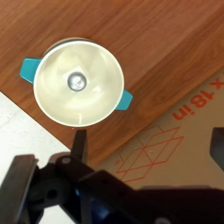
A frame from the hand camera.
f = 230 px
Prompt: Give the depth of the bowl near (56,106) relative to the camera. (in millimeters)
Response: The distance between the lens and the bowl near (56,106) is 362 millimeters.

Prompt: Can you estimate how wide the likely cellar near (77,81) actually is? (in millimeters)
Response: Edge to edge, the likely cellar near (77,81) spans 24 millimeters.

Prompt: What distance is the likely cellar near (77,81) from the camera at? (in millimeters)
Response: The camera sees the likely cellar near (77,81) at a depth of 288 millimeters.

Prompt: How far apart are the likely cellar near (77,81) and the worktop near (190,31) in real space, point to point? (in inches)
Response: The distance separating the likely cellar near (77,81) and the worktop near (190,31) is roughly 8.7 inches.

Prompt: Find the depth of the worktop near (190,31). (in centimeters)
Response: Measured from the camera, the worktop near (190,31) is 38.2 centimeters away.

